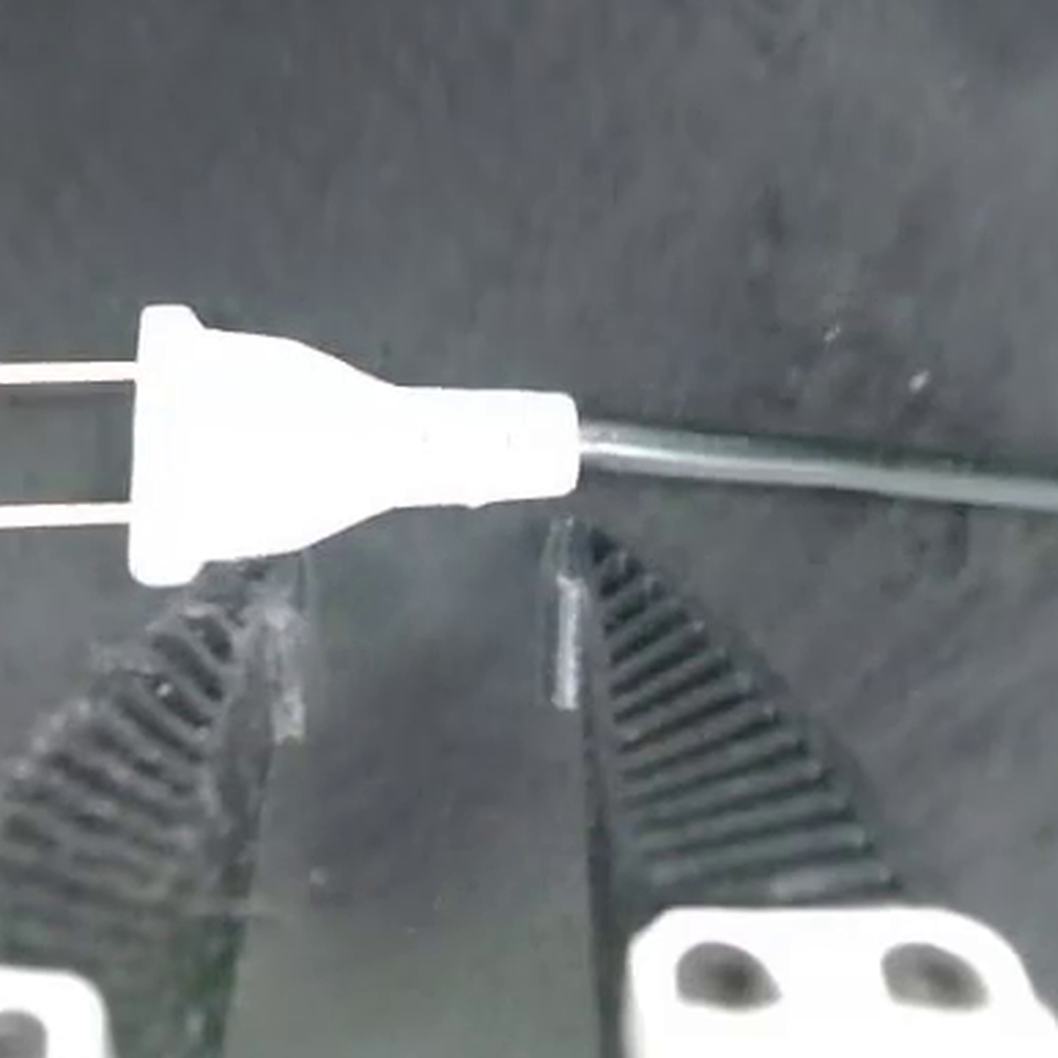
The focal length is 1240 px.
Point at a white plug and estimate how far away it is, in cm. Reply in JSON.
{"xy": [267, 448], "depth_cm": 12.1}
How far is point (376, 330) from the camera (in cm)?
11.8
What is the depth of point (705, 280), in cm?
11.8
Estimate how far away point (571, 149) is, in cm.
11.3
